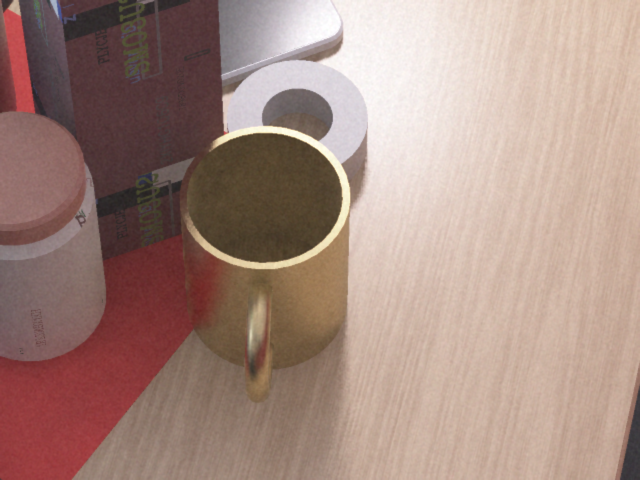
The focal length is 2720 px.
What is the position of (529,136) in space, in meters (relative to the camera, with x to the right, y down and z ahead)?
(0.095, -0.047, 1.236)

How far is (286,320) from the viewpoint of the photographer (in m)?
1.137

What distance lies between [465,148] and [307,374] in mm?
138

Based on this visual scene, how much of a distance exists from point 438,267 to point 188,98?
0.489 feet

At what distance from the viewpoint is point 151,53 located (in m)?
1.087

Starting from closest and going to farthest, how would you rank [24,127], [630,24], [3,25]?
[24,127] < [3,25] < [630,24]

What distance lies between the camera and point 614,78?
49.37 inches

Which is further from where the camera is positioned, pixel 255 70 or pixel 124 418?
pixel 255 70

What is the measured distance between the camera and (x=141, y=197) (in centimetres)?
116.9

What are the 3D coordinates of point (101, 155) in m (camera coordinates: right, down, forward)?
(-0.091, -0.035, 1.131)

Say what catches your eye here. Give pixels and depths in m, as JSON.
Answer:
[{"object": "mug", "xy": [265, 221], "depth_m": 1.194}]

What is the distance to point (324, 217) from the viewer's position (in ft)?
3.838

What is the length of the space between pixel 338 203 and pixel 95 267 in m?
0.106

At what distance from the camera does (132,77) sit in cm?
109.5

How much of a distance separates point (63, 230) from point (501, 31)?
27.0 centimetres

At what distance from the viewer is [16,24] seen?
4.160ft

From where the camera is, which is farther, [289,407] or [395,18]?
[395,18]

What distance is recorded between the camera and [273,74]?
123.0 cm
